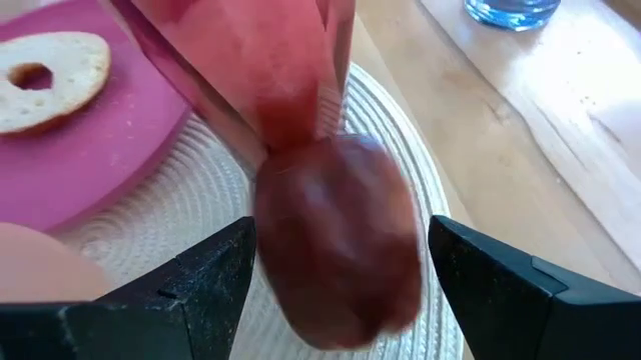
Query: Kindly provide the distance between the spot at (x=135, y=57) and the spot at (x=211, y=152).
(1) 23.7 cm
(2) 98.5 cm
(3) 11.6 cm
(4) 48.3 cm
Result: 3
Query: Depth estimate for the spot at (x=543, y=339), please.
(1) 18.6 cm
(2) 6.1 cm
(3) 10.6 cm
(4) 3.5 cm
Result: 2
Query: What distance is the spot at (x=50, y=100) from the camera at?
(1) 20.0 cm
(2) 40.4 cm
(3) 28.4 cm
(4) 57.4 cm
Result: 1
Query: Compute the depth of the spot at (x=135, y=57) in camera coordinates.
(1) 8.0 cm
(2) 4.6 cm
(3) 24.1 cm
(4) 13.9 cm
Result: 3
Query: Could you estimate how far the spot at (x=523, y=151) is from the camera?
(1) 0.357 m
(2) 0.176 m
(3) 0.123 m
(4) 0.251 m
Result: 2
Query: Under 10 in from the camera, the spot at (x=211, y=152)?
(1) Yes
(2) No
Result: 1
